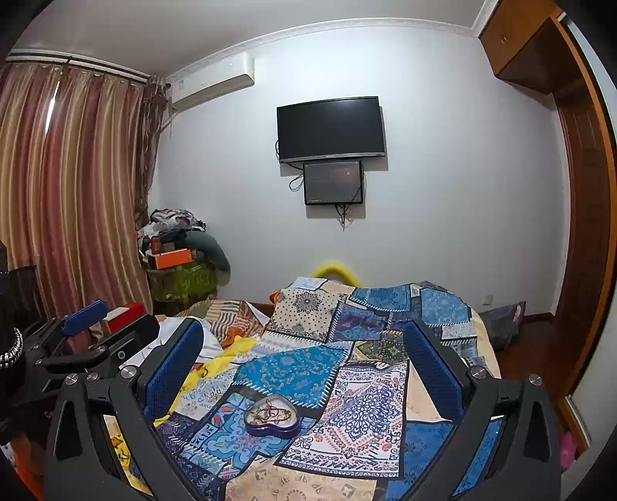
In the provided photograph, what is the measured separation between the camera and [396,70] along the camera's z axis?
125.7 cm

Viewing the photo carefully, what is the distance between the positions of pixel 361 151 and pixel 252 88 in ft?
3.512

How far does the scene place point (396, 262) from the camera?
158.1cm

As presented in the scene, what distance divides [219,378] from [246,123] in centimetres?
181.5

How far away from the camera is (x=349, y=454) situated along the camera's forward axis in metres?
0.252

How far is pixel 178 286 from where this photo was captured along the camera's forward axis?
1.587 meters

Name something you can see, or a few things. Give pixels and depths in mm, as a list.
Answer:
- bedspread (347, 385): 459 mm
- jewelry (269, 413): 370 mm

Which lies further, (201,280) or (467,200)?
(201,280)

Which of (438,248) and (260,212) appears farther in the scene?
(260,212)

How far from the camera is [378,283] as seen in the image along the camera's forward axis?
5.422 feet

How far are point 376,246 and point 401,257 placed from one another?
195 mm

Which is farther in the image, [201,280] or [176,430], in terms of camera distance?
[201,280]

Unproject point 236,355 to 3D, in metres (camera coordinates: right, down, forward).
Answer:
(-0.197, 0.309, 0.671)

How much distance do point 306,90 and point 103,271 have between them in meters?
2.088

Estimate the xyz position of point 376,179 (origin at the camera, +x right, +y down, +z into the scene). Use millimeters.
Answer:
(510, -513, 1500)

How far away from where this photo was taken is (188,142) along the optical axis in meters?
1.862

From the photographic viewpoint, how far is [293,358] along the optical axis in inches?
22.45

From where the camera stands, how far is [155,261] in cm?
154.5
